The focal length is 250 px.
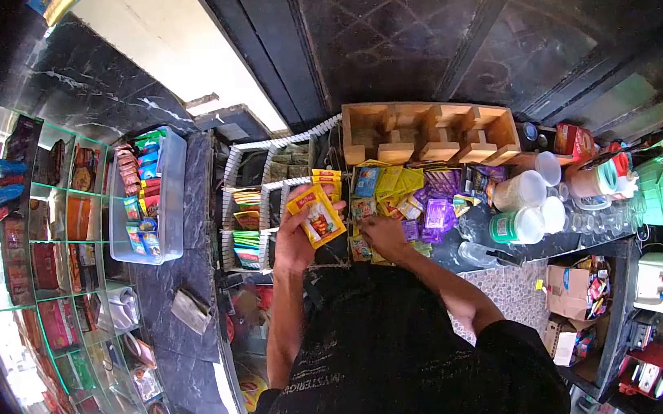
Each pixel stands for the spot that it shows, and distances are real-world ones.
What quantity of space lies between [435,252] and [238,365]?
997 mm

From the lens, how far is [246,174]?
0.718 meters

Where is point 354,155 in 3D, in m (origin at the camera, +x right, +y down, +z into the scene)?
(0.051, -0.118, 0.560)

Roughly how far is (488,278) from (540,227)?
0.996 meters

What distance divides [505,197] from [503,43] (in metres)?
0.426

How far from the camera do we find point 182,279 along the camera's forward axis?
52.6 centimetres

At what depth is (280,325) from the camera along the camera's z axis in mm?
413

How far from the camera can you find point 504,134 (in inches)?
20.89

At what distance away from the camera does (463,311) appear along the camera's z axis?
0.394 metres

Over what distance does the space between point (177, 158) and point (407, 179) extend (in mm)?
586

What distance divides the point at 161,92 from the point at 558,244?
1220mm

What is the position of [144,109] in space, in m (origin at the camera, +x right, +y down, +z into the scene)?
(-0.444, -0.228, 0.426)

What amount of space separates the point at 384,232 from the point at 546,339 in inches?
72.84

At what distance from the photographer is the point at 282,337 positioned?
0.407m

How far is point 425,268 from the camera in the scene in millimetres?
471

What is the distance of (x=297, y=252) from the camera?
441 mm

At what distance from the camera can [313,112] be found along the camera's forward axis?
2.001 feet

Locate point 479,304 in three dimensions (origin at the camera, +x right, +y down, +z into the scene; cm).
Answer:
(27.6, 18.5, 38.2)
